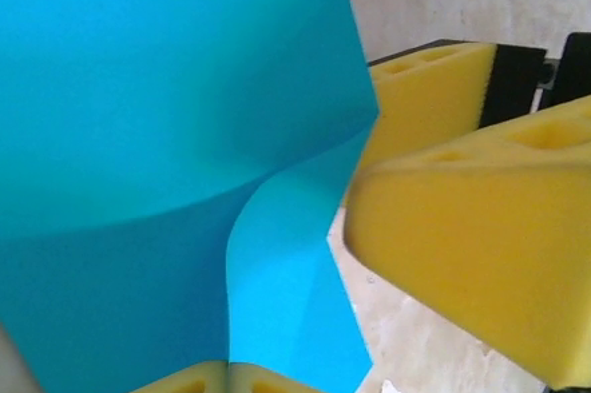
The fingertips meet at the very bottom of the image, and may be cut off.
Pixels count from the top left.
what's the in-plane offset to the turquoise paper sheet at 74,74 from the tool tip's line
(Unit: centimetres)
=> 3.1 cm to the left / 4.8 cm up
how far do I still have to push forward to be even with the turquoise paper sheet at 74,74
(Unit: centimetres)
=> 3.6 cm
